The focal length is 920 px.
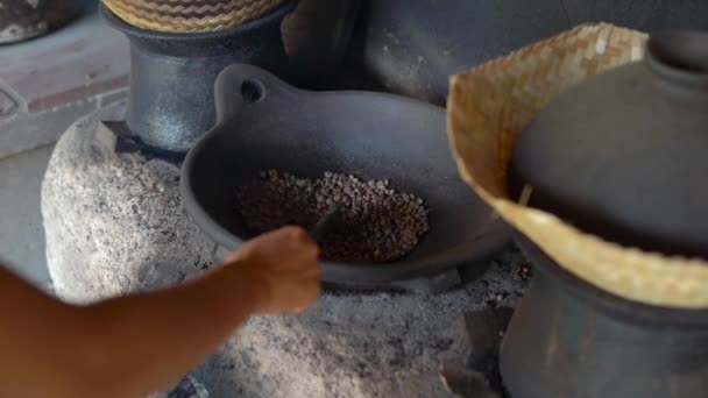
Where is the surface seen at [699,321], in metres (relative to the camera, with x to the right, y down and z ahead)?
(0.26, 0.09, 0.68)

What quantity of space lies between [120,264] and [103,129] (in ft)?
0.85

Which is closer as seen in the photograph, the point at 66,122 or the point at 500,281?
the point at 500,281

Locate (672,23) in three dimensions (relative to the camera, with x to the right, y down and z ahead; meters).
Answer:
(0.38, -0.21, 1.11)

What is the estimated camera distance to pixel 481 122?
786 millimetres

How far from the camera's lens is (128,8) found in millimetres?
1271

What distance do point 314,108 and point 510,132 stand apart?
1.58 ft

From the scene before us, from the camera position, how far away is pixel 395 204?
120cm

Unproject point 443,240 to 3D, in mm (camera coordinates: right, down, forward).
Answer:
(108, 50, 1112)

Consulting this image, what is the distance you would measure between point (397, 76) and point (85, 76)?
70 centimetres

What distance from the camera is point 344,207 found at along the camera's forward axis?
1.18 metres

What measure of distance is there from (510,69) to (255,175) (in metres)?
0.48

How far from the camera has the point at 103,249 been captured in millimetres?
1287

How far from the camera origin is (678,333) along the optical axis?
0.72 m

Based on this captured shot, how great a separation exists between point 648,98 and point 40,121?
1.41 meters

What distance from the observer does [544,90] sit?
0.85 meters

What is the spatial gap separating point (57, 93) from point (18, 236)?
350 mm

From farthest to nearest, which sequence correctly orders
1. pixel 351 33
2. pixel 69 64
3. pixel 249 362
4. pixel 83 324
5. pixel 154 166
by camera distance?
pixel 69 64 > pixel 351 33 > pixel 154 166 > pixel 249 362 > pixel 83 324

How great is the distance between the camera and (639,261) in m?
0.60

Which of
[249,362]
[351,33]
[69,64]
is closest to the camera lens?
[249,362]

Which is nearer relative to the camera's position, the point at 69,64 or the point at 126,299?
the point at 126,299

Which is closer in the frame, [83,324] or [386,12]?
[83,324]

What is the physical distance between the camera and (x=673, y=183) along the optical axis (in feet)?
2.17
